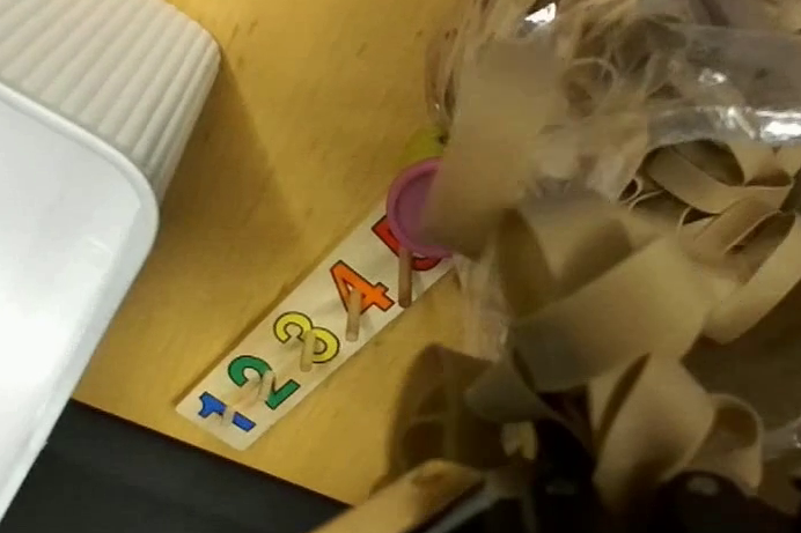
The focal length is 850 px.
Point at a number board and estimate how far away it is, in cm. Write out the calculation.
Position in the image: (255, 380)
Edge pixels: (278, 306), (337, 368)
Size in the image = sqrt((337 - 278)^2 + (368 - 306)^2) = 86 px
Real size: about 5.2 cm
Distance from the camera = focal length * real size / size in the image = 850 * 5.2 / 86 = 51.4 cm
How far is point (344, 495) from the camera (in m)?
0.587
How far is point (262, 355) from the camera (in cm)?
50.9
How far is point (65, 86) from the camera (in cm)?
28.8
